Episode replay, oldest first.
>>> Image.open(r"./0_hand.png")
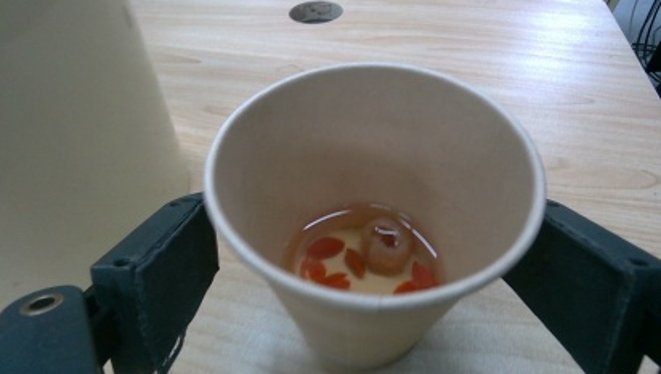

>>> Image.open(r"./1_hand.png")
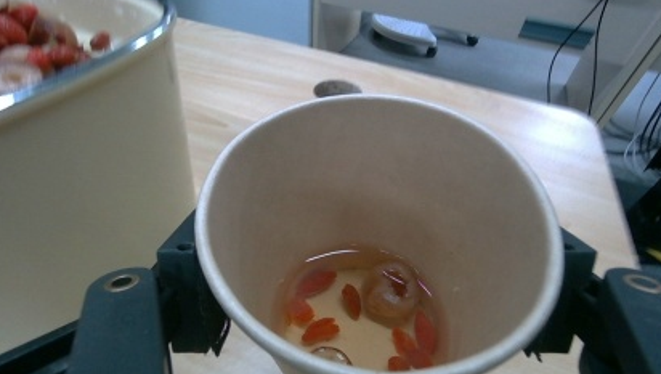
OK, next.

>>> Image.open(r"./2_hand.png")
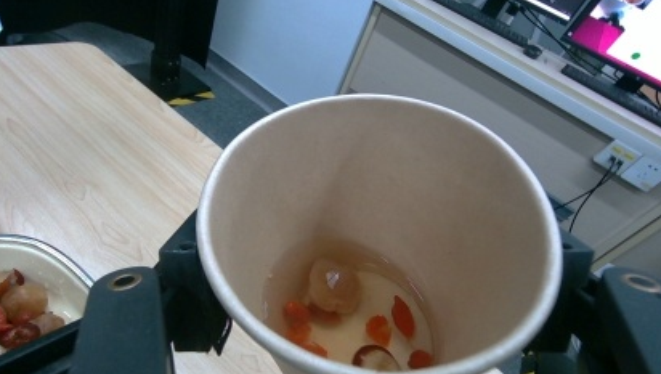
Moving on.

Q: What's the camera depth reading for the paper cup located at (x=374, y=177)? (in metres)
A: 0.117 metres
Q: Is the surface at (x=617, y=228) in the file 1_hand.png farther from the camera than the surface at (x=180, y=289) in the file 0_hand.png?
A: yes
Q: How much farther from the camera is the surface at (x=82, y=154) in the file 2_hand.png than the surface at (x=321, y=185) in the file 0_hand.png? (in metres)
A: 0.286 metres
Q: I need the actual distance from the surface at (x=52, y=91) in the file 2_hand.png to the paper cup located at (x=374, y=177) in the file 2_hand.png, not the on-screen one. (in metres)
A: 0.538 metres
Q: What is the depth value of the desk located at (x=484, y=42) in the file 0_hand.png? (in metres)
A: 0.271 metres
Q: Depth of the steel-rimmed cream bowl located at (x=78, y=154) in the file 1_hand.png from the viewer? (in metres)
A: 0.107 metres
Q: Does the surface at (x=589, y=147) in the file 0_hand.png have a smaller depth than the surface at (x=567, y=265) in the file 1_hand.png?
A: no
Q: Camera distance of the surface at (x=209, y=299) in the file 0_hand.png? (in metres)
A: 0.143 metres
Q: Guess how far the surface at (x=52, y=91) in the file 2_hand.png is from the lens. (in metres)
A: 0.465 metres
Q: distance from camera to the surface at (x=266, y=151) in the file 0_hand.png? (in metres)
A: 0.096 metres
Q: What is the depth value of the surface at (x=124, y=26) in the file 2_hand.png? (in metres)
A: 1.583 metres
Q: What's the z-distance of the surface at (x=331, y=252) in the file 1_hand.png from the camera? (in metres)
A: 0.142 metres
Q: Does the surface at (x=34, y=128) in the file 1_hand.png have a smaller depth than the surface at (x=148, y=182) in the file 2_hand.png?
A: yes
